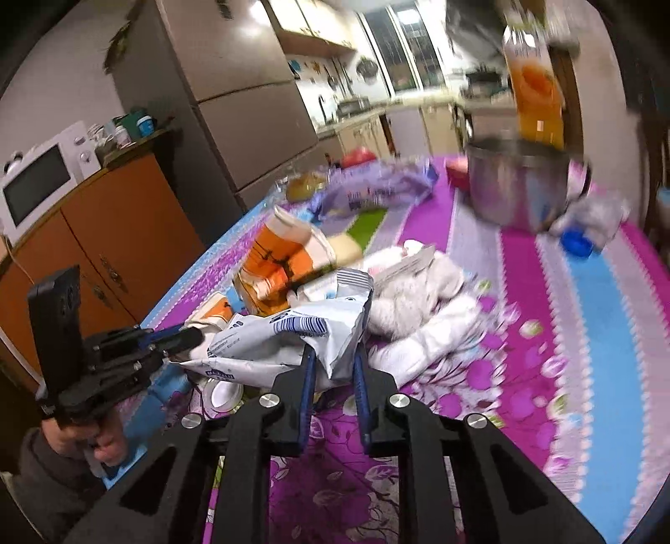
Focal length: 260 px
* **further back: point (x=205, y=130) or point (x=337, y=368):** Point (x=205, y=130).
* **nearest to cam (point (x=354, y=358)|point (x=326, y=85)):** Point (x=354, y=358).
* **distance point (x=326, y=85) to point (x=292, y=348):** 126 inches.
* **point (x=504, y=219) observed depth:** 9 inches.
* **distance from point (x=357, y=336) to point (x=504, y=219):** 9 inches.
